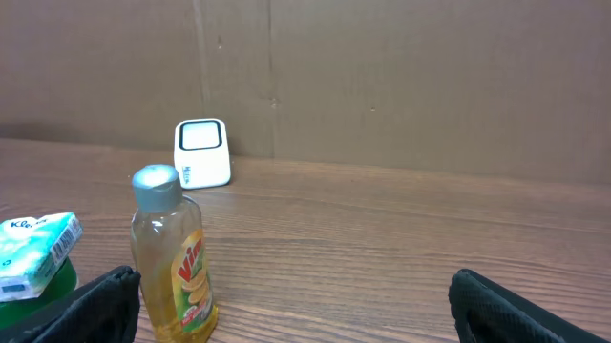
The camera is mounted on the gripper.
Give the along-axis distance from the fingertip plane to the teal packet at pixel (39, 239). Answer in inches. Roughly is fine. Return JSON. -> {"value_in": 5}
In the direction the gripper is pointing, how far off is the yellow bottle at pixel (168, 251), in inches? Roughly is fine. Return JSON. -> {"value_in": 4}
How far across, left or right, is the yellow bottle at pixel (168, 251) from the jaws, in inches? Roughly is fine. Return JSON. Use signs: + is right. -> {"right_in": -4}
